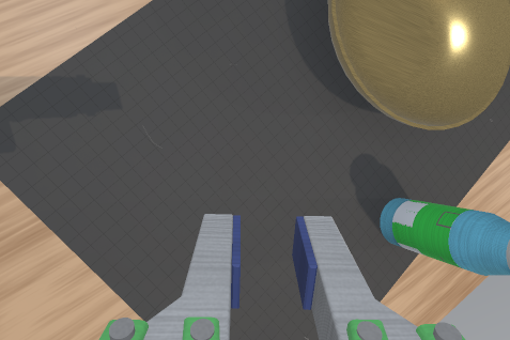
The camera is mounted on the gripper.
Operator: The bottle at pixel x=473, y=241 — how far ahead of the fingertips along the approach axis?
[1] 44mm
[2] 89mm
[3] 180mm
[4] 363mm
Robot: 2
Operator: The bowl at pixel x=420, y=15 — how far ahead of the fingertips along the approach axis?
[1] 248mm
[2] 1164mm
[3] 537mm
Robot: 1
Operator: The surface at x=379, y=71 — how far ahead of the fingertips along the approach axis?
[1] 149mm
[2] 212mm
Robot: 2
Operator: The surface at x=133, y=282 — how far ahead of the fingertips along the approach axis?
[1] 63mm
[2] 29mm
[3] 43mm
[4] 92mm
Robot: 4
Operator: The surface at x=310, y=137 — how far ahead of the fingertips along the approach axis?
[1] 43mm
[2] 86mm
[3] 22mm
[4] 173mm
Robot: 4
Operator: Should you shift left or right to be lined up with the bottle at pixel x=473, y=241?
[1] right
[2] left
Robot: 1
